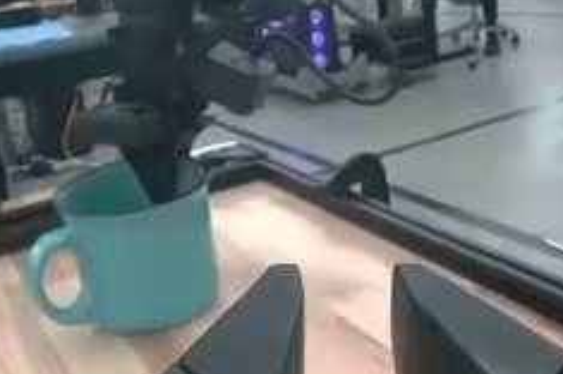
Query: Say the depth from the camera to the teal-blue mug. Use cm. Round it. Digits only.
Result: 52
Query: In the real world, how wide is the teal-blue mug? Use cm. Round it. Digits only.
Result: 13
